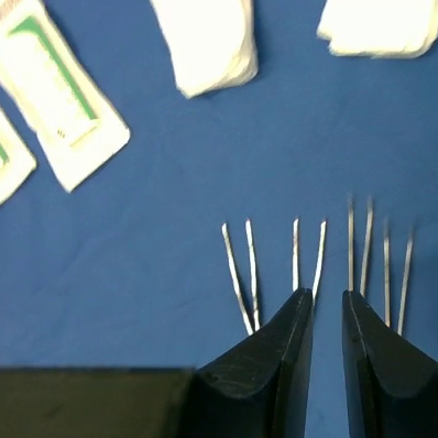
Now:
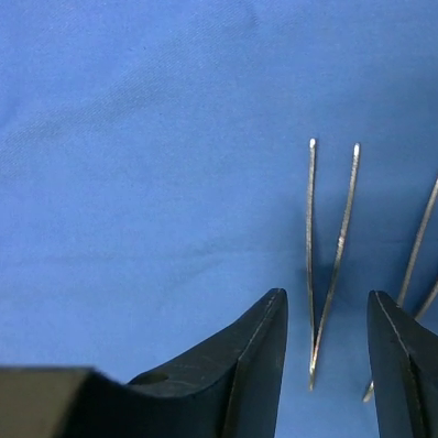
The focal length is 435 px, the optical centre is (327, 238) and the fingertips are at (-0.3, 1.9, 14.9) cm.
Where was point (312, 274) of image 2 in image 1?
[245, 303]
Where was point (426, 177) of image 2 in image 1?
[290, 227]
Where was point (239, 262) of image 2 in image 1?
[204, 305]
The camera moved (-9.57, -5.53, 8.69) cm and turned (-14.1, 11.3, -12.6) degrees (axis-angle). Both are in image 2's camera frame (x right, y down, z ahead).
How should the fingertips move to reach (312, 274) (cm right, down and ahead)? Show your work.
Same point in image 1: (245, 303)
Lens distortion: small
With the camera's turn undone = (245, 303) rotated by (14.1, -11.3, 12.6) degrees = (151, 166)
Parallax in x = 151 − 312 = -161 px
Pixels from centre = 151 − 327 = -176 px
Depth = (focal length × move right − pixels from centre × move ahead) ÷ parallax = (435 × (-9.57) − (-176) × 8.69) ÷ (-161) = (-4162.95 − (-1529.44)) ÷ (-161) = -2633.51 ÷ (-161) = 16.4 cm
Right of the camera = (x − centre x) × depth ÷ focal length = (312 − 327) × 16.4 ÷ 435 = -0.6 cm
Down from the camera = (y − centre y) × depth ÷ focal length = (274 − 238) × 16.4 ÷ 435 = 1.4 cm
Offset = (right, down, depth) − fingertips = (-0.6, 1.4, 16.4) − (-0.3, 1.9, 14.9) = (-0.3, -0.5, 1.5) cm
If I closed now, would that point be between the fingertips? maybe
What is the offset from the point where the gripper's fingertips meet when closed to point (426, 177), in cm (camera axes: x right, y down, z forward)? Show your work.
Same point in image 1: (290, 227)
Lens distortion: small
With the camera's turn undone = (290, 227) rotated by (14.1, -11.3, 12.6) degrees = (214, 96)
Parallax in x = 214 − 426 = -212 px
Pixels from centre = 214 − 327 = -113 px
Depth = (focal length × move right − pixels from centre × move ahead) ÷ parallax = (435 × (-9.57) − (-113) × 8.69) ÷ (-212) = (-4162.95 − (-981.97)) ÷ (-212) = -3180.98 ÷ (-212) = 15.0 cm
Right of the camera = (x − centre x) × depth ÷ focal length = (426 − 327) × 15.0 ÷ 435 = 3.4 cm
Down from the camera = (y − centre y) × depth ÷ focal length = (177 − 238) × 15.0 ÷ 435 = -2.1 cm
Offset = (right, down, depth) − fingertips = (3.4, -2.1, 15.0) − (-0.3, 1.9, 14.9) = (3.7, -4.0, 0.1) cm
If I closed now, would that point be between the fingertips? no
